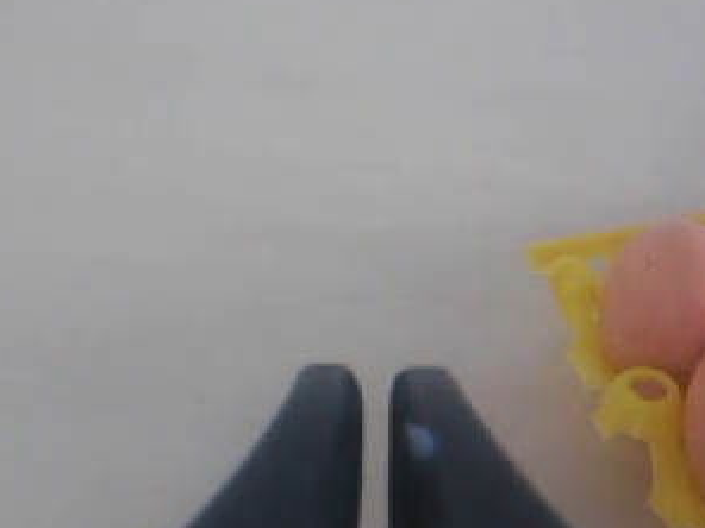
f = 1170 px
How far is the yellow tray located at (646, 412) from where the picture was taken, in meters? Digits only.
0.305

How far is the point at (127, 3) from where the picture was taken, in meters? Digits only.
0.548

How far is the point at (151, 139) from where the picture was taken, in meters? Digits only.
0.463

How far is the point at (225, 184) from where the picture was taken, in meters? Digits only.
0.441

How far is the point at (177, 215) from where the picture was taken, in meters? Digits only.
0.427

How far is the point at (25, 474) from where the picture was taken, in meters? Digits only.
0.337

